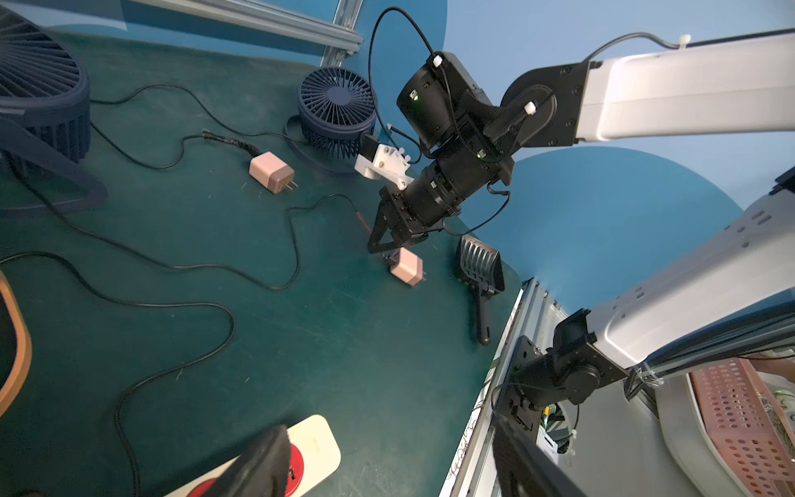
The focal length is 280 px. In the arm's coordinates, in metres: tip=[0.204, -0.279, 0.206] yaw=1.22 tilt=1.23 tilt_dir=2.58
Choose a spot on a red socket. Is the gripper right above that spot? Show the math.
Red socket: at (297, 466)
Spot straight below the gripper: (268, 476)
Error right in the image ~ 0.013 m
Error up in the image ~ 0.004 m
Image right, in the arm's axes = (cos(yaw), sin(yaw)) = (cos(1.22), sin(1.22)) = (0.344, 0.939)
Image up, in the arm's axes = (-sin(yaw), cos(yaw)) = (-0.939, 0.344)
Move = error right * image right + error up * image up = 0.013 * (0.344, 0.939) + 0.004 * (-0.939, 0.344) = (0.001, 0.014) m
Goal = tip + move = (0.204, -0.279) + (0.001, 0.014) = (0.205, -0.265) m
Length of the move = sqrt(0.001**2 + 0.014**2) = 0.014 m
Lined up (within 0.02 m)? 0.014 < 0.02, so yes
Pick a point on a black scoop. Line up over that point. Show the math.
Black scoop: at (479, 262)
Spot straight below the gripper: (268, 476)
Error right in the image ~ 0.275 m
Error up in the image ~ 0.304 m
Image right, in the arm's axes = (cos(yaw), sin(yaw)) = (cos(1.22), sin(1.22)) = (0.344, 0.939)
Image up, in the arm's axes = (-sin(yaw), cos(yaw)) = (-0.939, 0.344)
Move = error right * image right + error up * image up = 0.275 * (0.344, 0.939) + 0.304 * (-0.939, 0.344) = (-0.191, 0.363) m
Goal = tip + move = (0.204, -0.279) + (-0.191, 0.363) = (0.013, 0.084) m
Length of the move = sqrt((-0.191)**2 + 0.363**2) = 0.410 m
Already lined up (within 0.02 m)? 0.410 >= 0.02, so no
